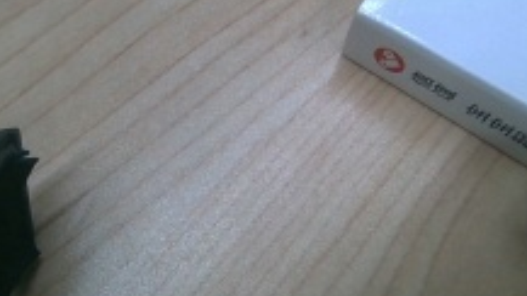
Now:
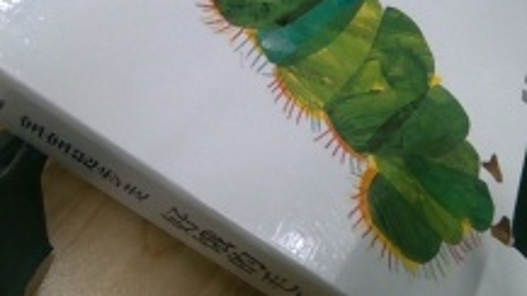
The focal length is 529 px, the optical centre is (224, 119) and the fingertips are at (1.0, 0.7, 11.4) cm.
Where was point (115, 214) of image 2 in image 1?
[515, 175]
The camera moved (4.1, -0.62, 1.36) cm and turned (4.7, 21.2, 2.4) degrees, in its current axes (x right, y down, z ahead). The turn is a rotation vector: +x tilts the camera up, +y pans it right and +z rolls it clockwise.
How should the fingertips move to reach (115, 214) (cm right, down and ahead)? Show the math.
Same point in image 1: (515, 175)
Lens distortion: small
Without the rotation = (515, 175) rotated by (-4.7, -21.2, -2.4) degrees = (299, 203)
Parallax in x = 299 - 115 = 184 px
Pixels from centre = 299 - 224 = 75 px
Depth = (focal length * move right - pixels from centre * move ahead) / parallax = (529 * 4.1 - 75 * 1.36) / 184 = (2168.9 - 102) / 184 = 2066.9 / 184 = 11.2 cm
Right of the camera = (x - centre x) * depth / focal length = (115 - 224) * 11.2 / 529 = -2.3 cm
Down from the camera = (y - centre y) * depth / focal length = (214 - 119) * 11.2 / 529 = 2.0 cm
From the fingertips = (right, down, depth) - fingertips = (-2.3, 2.0, 11.2) - (1.0, 0.7, 11.4) = (-3.3, 1.3, -0.2) cm
Would closing now pinch that exact spot? maybe
